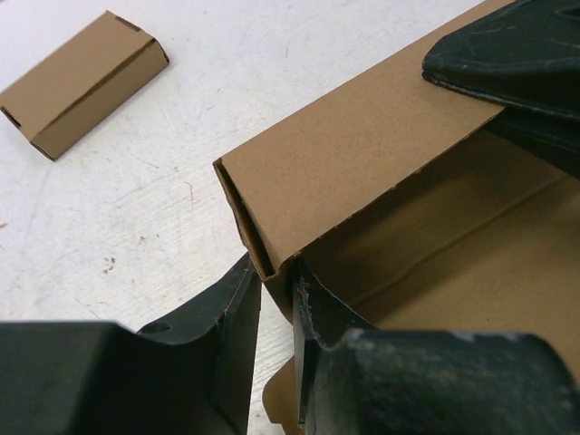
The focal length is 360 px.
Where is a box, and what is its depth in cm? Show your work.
Pixel: (69, 92)
Edge pixels: (21, 132), (141, 31)
Apparent span = sqrt((141 - 21)^2 + (132 - 31)^2) = 157 px
True span ≈ 12.7 cm
Depth = focal length * true span / apparent span = 360 * 12.7 / 157 = 29.1 cm
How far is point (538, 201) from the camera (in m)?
0.193
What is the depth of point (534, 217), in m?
0.189
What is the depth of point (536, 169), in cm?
19.9
